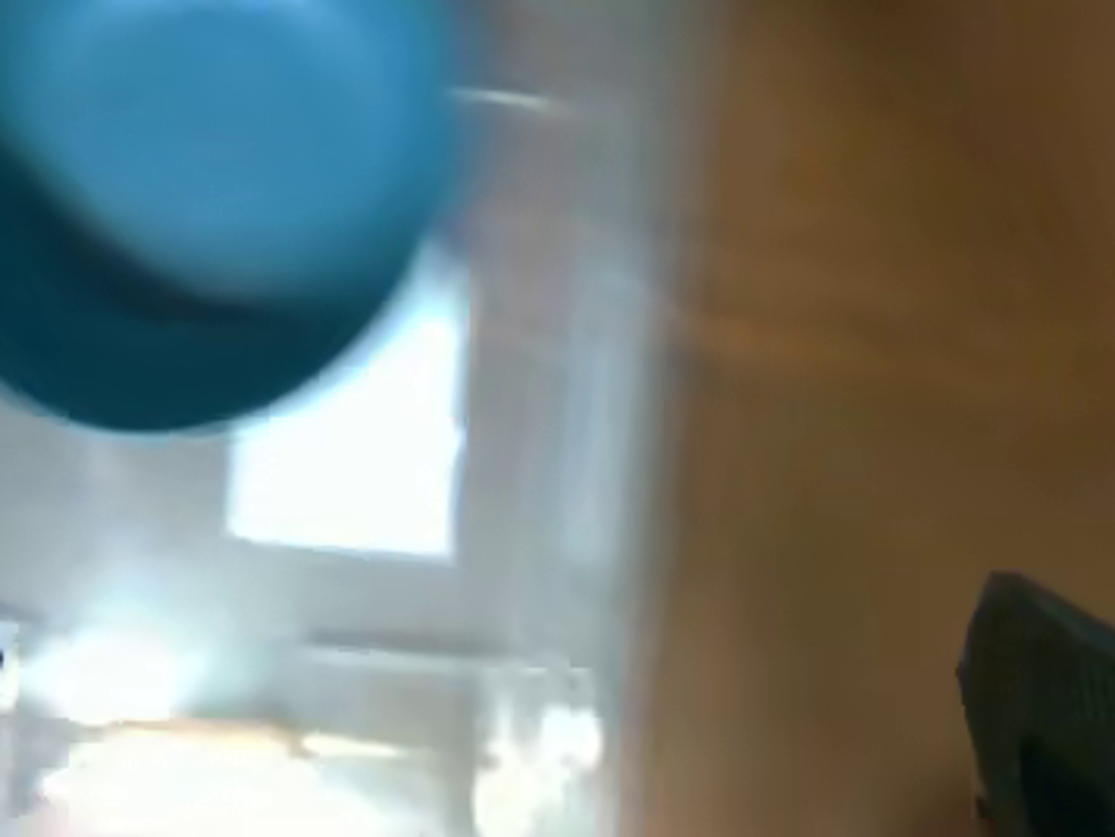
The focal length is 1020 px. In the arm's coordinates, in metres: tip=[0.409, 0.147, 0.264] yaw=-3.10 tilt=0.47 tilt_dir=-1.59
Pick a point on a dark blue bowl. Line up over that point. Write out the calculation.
Dark blue bowl: at (167, 57)
Spot straight below the gripper: (439, 403)
Offset right in the image ≈ -0.091 m
Offset up in the image ≈ 0.115 m
Image right, in the arm's axes = (cos(yaw), sin(yaw)) = (cos(-3.10), sin(-3.10)) = (-0.999, -0.042)
Image up, in the arm's axes = (-sin(yaw), cos(yaw)) = (0.042, -0.999)
Move = offset right * image right + offset up * image up = -0.091 * (-0.999, -0.042) + 0.115 * (0.042, -0.999) = (0.096, -0.111) m
Target = tip + move = (0.409, 0.147) + (0.096, -0.111) = (0.505, 0.036) m
Length of the move = sqrt(0.096^2 + (-0.111)^2) = 0.147 m
Lined up before the move (within 0.02 m)? 0.147 >= 0.02, so no
